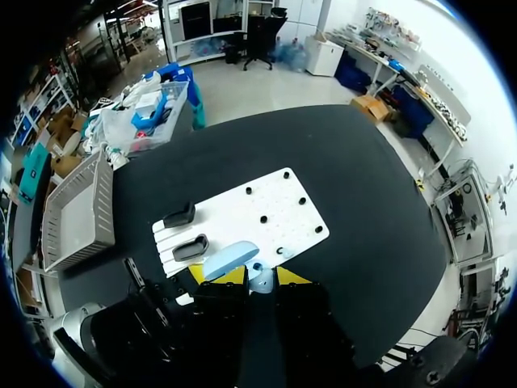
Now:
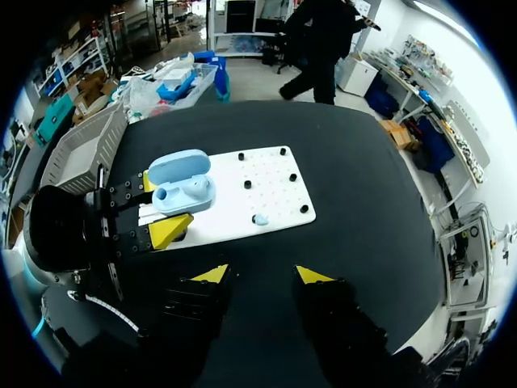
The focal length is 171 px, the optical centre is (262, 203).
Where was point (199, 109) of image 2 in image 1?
[184, 140]
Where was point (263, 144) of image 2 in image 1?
[265, 170]
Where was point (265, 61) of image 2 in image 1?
[229, 60]
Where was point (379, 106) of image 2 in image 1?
[351, 82]
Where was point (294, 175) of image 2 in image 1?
[303, 199]
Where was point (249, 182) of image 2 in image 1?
[264, 217]
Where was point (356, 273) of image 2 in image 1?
[371, 270]
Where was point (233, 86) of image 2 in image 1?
[203, 93]
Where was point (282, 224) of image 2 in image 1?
[302, 247]
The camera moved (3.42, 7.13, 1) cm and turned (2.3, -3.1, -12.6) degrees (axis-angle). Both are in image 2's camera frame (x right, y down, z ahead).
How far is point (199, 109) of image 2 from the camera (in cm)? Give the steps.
Match in image 1: (184, 140)
Lens distortion: too large to triangulate
Depth by eye ≈ 37.5 cm
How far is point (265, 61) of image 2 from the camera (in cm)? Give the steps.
Match in image 1: (229, 60)
Lens distortion: too large to triangulate
Depth by eye ≈ 210.3 cm
